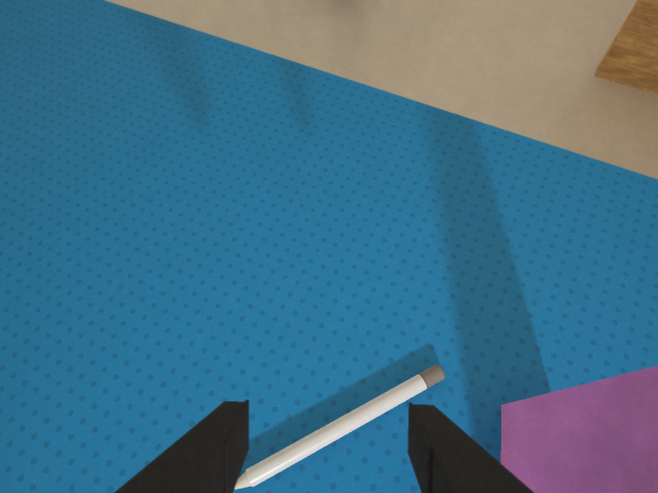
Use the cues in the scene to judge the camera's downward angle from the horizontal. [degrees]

59

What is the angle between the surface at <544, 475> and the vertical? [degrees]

13

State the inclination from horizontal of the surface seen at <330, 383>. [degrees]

0

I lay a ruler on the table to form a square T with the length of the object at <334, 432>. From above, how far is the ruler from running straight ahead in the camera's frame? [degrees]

28

